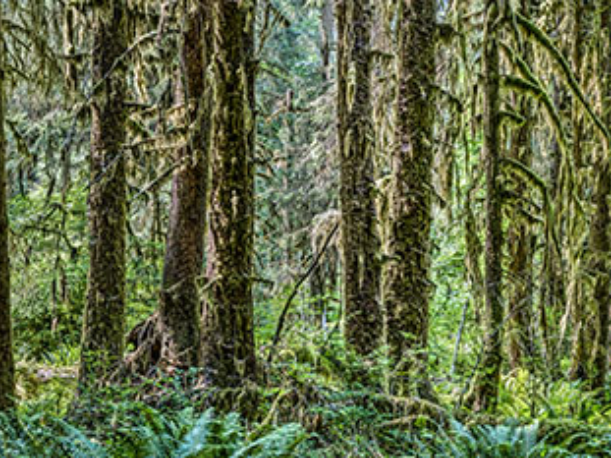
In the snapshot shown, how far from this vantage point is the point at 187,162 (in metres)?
6.63

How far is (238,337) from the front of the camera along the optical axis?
227 inches

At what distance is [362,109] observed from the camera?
719cm

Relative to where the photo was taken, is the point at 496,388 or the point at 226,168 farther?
the point at 496,388

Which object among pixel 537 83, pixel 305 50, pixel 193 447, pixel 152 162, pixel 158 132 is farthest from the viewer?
pixel 305 50

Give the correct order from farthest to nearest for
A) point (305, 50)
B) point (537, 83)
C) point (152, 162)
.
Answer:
point (305, 50) > point (152, 162) > point (537, 83)

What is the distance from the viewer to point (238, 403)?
6.02 metres

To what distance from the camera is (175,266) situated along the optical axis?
7.60 metres

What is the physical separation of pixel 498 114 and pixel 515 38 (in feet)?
1.63

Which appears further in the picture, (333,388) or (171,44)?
(171,44)

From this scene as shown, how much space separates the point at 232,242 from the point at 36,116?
735cm

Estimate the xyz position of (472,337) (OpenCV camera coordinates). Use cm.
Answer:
(130, 85, 774)

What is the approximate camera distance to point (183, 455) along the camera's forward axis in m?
5.06

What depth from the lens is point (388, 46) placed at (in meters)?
8.48

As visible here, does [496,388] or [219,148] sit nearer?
[219,148]

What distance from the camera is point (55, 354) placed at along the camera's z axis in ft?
40.1

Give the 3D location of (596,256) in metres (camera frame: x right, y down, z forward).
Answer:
(2.62, 0.25, 9.11)

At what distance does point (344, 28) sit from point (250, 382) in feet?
9.70

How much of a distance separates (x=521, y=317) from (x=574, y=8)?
325cm

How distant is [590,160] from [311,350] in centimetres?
439

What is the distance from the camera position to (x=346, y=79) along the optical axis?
7285 mm

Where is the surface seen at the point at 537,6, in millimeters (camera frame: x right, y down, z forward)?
(2379, -2305, 10312)

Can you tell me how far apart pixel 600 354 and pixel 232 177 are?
17.2ft
